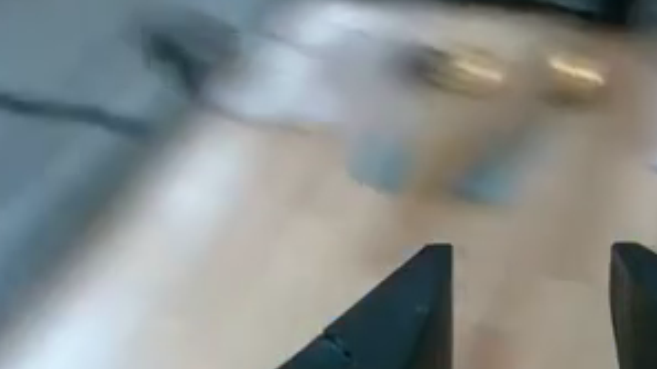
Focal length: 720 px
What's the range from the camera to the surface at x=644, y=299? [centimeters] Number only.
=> 8.3
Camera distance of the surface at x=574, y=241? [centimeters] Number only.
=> 51.3
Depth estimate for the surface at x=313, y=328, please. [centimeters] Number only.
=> 51.3
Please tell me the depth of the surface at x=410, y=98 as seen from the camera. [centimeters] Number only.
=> 68.2
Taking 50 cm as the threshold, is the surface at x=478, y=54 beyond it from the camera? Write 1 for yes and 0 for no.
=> 1
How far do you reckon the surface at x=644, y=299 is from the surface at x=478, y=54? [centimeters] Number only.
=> 65.6
